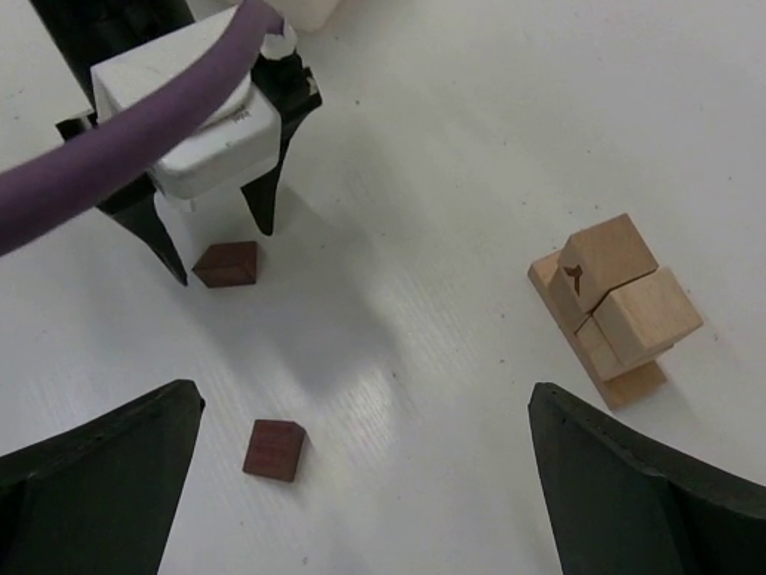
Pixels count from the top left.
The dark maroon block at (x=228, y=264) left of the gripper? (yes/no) Yes
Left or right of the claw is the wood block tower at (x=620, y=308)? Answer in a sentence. Compared with the jaws, the wood block tower at (x=620, y=308) is off to the right.
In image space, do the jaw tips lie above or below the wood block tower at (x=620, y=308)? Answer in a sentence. The jaw tips appear below the wood block tower at (x=620, y=308) in the photo.
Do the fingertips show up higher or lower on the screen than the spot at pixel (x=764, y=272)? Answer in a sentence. In the photo, the fingertips appear lower than the spot at pixel (x=764, y=272).
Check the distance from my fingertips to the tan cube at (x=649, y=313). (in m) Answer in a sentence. From the end effector fingertips to the tan cube at (x=649, y=313) it is 0.158 metres.
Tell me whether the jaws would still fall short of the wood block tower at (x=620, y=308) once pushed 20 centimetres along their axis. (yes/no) No
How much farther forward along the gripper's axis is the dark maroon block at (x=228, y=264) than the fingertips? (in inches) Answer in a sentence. Looking down the gripper's axis, the fingertips are behind the dark maroon block at (x=228, y=264) by 6.3 inches.
